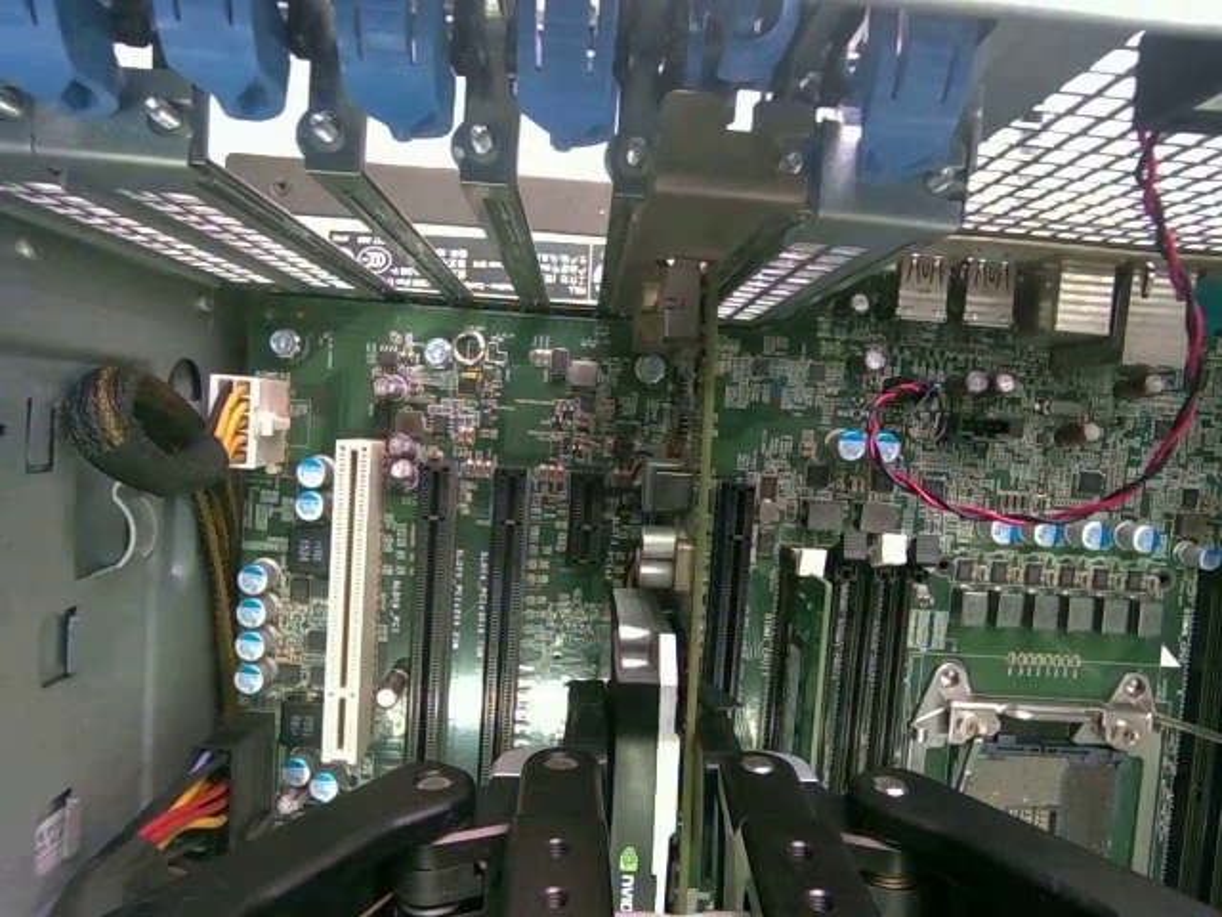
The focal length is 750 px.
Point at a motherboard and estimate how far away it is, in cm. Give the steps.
Pixel: (884, 631)
Opposite edges: (248, 500), (1196, 606)
Apparent span = √((1196 - 248)² + (606 - 500)²) = 954 px
Real span ≈ 27.4 cm
Distance = focal length × real span / apparent span = 750 × 27.4 / 954 = 21.5 cm
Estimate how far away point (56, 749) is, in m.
0.150
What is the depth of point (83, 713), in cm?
15.8
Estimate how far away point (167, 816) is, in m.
0.170
